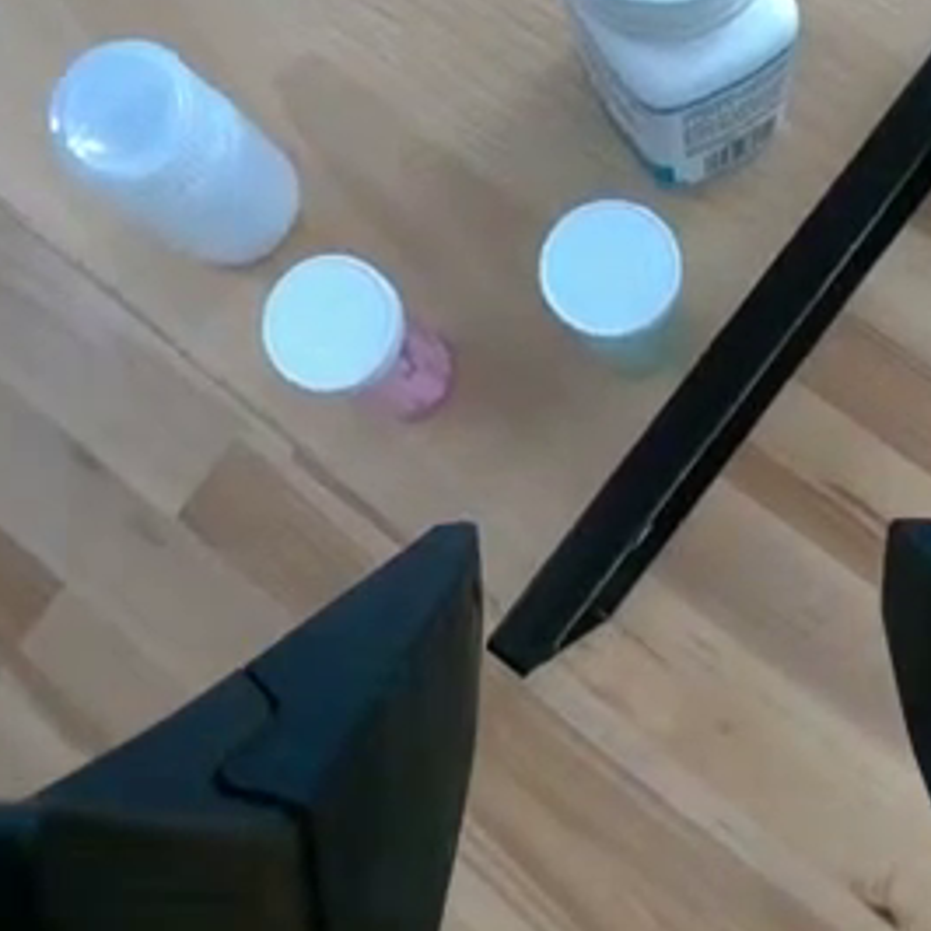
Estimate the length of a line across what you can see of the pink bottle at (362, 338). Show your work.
True size: about 2.4 cm
Endpoints: (311, 390), (400, 301)
Size in pixels = sqrt((400 - 311)^2 + (390 - 301)^2) = 126 px
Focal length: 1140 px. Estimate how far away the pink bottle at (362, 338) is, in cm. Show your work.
Depth = focal length * true size / size in pixels = 1140 * 2.4 / 126 = 21.7 cm
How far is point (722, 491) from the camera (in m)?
0.417
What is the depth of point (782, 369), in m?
0.417
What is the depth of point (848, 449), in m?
0.412
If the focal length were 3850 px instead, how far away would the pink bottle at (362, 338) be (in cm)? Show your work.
Depth = focal length * true size / size in pixels = 3850 * 2.4 / 126 = 73.3 cm
